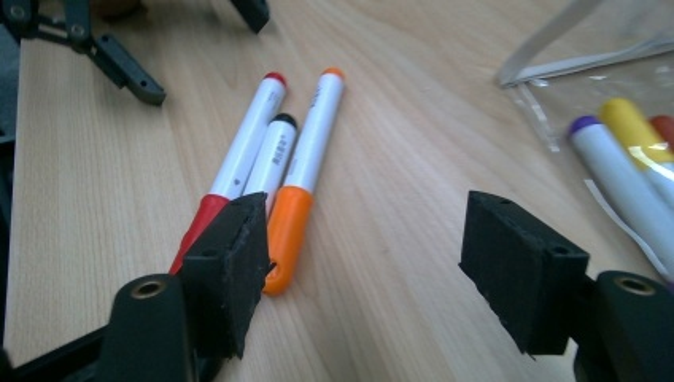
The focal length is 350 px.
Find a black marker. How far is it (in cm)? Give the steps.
Pixel: (271, 159)
Opposite edges: (258, 157), (286, 167)
Apparent size = sqrt((286 - 258)**2 + (167 - 157)**2) = 30 px
Physical size ~ 1.5 cm
Distance from the camera = focal length * physical size / apparent size = 350 * 1.5 / 30 = 17.5 cm
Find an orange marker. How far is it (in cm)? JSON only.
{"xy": [307, 167], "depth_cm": 16.7}
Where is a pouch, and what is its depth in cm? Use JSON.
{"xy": [557, 54], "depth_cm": 23.0}
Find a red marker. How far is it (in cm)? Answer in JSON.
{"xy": [239, 163], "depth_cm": 16.9}
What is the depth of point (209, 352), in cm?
7.1
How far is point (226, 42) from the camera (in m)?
0.242
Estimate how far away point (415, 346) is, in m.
0.137
